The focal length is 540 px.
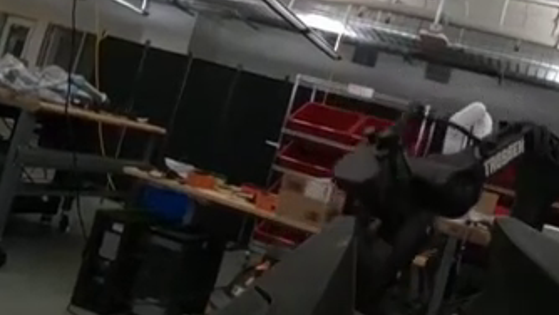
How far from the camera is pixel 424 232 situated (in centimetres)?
55.3

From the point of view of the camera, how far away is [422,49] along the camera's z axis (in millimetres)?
4747

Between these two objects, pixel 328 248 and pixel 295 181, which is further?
pixel 295 181

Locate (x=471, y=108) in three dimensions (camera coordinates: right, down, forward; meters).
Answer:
(0.977, -0.253, 2.655)

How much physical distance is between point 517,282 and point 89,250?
3.277 meters

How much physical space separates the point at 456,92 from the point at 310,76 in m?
1.342

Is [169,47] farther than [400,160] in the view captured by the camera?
Yes

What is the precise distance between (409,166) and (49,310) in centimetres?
282.7

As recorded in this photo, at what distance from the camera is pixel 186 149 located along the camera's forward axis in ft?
16.232

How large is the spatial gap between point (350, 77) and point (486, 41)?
1.266 metres

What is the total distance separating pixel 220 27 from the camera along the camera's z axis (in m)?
5.340

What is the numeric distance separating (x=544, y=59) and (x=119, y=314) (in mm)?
3675

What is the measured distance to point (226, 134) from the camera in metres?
4.896

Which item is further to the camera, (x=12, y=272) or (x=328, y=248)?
(x=12, y=272)

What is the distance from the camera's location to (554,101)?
445.3cm

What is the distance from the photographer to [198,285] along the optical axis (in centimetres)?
306.7

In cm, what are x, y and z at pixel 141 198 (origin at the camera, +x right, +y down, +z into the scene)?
(-82.7, 25.1, 354.9)

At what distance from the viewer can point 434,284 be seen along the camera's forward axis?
285.8cm

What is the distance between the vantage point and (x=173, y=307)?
115.48 inches

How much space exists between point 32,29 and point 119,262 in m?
3.173

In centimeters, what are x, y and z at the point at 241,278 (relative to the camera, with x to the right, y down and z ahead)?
(-16.0, 55.0, 254.1)

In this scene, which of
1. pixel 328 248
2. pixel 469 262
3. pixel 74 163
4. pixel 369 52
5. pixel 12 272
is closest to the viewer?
pixel 328 248

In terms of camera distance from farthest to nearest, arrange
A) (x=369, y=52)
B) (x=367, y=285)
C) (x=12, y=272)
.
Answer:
1. (x=369, y=52)
2. (x=12, y=272)
3. (x=367, y=285)
